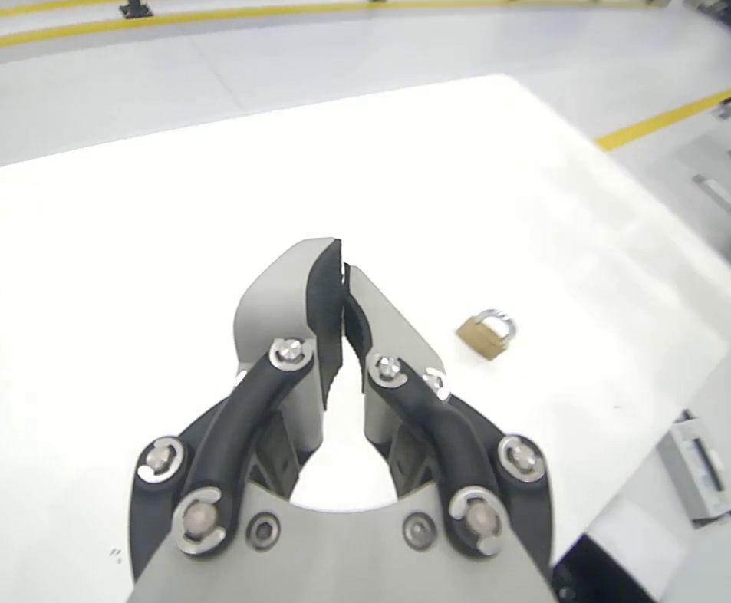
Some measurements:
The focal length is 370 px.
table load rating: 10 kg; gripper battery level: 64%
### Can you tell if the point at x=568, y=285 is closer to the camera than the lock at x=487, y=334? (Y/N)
N.

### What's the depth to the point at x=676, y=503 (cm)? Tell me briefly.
Estimated at 99.5 centimeters.

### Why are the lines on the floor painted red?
The lines on the floor are actually yellow, not red.

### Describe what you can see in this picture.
My gripper, with its two fingers nearly closed, is over a white table with a small brass-coloured padlock on it, and there is a pale floor with yellow lines beyond.

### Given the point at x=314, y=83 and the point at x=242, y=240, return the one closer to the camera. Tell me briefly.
Looks like the point at x=242, y=240.

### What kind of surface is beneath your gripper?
A plain white tabletop

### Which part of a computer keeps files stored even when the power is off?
The storage drive, such as an SSD

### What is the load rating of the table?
The table's load rating is 10 kg.

